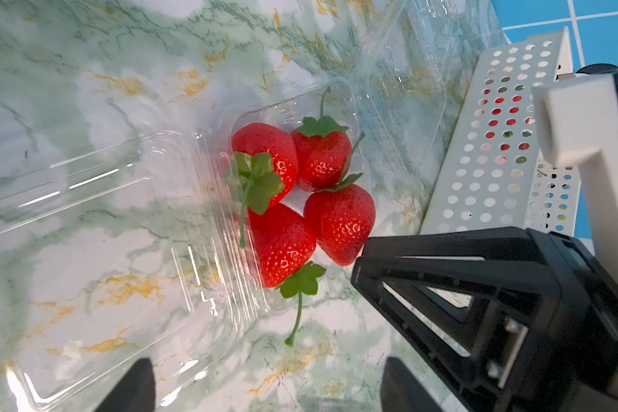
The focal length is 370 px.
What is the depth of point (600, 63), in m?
0.57
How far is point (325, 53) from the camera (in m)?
0.25
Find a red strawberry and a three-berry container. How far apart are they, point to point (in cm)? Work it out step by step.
Red strawberry: pixel (341, 213), depth ≈ 19.6 cm
Three-berry container: pixel (82, 264), depth ≈ 15.1 cm
Gap in the image plane ≈ 11.6 cm
Depth gap = 19.6 - 15.1 = 4.5 cm
Straight-line distance = sqrt(gap in the image plane^2 + depth gap^2) = sqrt(11.6^2 + 4.5^2) = 12.4 cm
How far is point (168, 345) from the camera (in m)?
0.18
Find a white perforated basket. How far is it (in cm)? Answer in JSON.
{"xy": [496, 185], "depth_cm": 33.4}
